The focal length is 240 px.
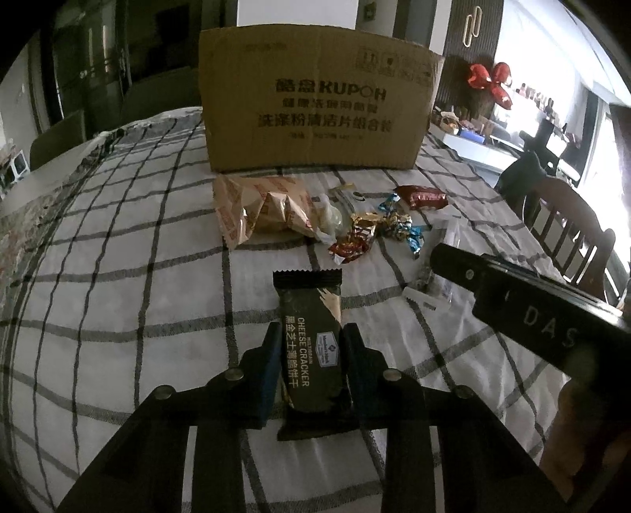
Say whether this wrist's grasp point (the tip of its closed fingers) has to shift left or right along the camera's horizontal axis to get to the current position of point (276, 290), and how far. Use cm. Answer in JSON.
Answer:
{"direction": "left", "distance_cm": 2.0}

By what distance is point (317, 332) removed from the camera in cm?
11.8

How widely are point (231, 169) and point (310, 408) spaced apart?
0.222 meters

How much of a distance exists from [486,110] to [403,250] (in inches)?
108.13

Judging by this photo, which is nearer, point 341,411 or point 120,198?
point 341,411

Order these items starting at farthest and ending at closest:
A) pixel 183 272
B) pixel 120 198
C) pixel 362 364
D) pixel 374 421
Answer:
1. pixel 120 198
2. pixel 183 272
3. pixel 362 364
4. pixel 374 421

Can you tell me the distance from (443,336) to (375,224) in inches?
3.51

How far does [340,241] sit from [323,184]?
0.297 ft

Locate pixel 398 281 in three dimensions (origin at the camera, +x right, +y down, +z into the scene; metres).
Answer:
(0.058, 0.009, 0.157)

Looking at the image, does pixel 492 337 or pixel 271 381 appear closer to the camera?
pixel 271 381

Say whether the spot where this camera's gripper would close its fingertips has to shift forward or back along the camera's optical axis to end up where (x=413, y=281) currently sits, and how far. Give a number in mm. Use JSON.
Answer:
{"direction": "forward", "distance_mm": 27}

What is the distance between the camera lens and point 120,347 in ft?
0.355

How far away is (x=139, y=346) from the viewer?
0.112 metres

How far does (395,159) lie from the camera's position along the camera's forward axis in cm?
24.3

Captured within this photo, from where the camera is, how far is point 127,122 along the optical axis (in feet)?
1.429

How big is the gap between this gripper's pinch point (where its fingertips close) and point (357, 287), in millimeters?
42

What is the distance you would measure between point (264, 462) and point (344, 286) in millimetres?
112

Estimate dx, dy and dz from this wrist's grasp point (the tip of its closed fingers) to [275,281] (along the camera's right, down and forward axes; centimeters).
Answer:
(-2.1, -2.7, 0.4)

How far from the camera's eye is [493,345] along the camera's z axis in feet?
0.421

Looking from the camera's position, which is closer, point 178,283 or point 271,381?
point 271,381

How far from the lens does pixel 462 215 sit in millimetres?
217

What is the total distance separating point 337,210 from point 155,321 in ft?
0.492

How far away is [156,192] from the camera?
0.207 metres

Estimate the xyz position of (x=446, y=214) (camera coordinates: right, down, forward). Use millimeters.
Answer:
(134, -53, 213)

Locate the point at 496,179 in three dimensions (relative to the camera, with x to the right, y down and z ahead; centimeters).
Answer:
(208.2, -100.2, 203.2)

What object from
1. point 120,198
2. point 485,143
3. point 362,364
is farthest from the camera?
point 485,143

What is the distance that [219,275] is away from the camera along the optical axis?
0.485 ft
